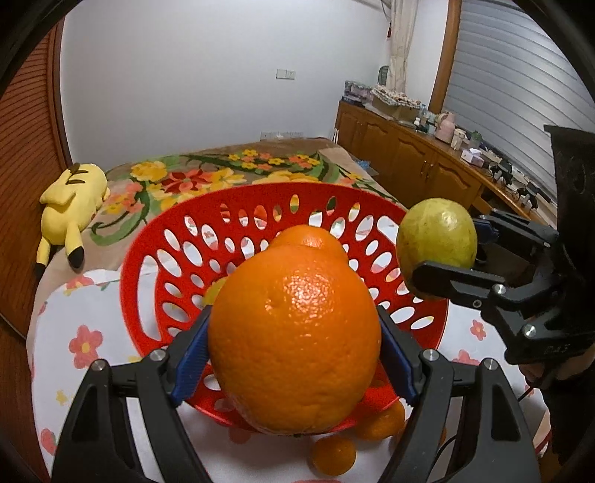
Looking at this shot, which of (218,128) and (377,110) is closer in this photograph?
(377,110)

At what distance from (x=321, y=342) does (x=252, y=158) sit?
3.814 ft

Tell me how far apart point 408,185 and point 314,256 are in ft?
5.376

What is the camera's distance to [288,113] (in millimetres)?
1812

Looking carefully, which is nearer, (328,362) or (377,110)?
(328,362)

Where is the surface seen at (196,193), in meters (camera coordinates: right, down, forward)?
(-0.401, -0.215, 0.842)

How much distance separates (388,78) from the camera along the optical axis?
4.858ft

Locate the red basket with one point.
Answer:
[148,260]

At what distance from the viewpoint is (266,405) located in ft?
0.214

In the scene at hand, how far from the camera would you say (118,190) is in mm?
742

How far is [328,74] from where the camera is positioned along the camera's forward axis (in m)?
1.628

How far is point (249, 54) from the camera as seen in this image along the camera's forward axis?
1284mm

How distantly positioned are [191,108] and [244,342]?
1944 mm

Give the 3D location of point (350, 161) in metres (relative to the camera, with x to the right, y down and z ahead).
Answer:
(0.324, -0.507, 1.259)

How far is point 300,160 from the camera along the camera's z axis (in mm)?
1151

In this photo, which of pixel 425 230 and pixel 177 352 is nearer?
pixel 177 352

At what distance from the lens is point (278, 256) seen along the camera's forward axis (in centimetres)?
9.0

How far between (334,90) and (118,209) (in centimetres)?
201.8
